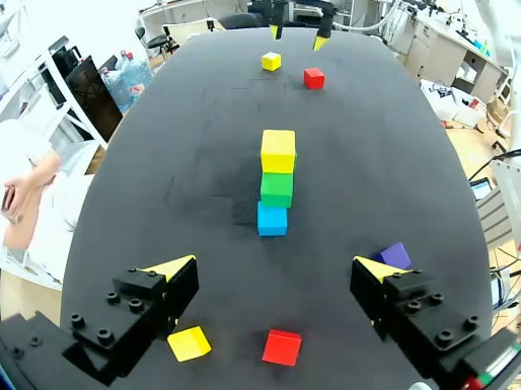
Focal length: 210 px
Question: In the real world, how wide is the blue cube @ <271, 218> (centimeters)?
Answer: 2.9

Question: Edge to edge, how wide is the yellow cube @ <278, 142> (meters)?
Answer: 0.031

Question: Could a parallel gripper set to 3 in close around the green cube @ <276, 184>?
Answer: Yep.

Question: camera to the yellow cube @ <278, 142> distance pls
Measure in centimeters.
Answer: 19.4

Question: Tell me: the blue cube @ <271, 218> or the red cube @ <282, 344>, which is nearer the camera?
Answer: red cube

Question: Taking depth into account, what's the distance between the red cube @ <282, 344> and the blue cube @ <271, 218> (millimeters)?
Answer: 129

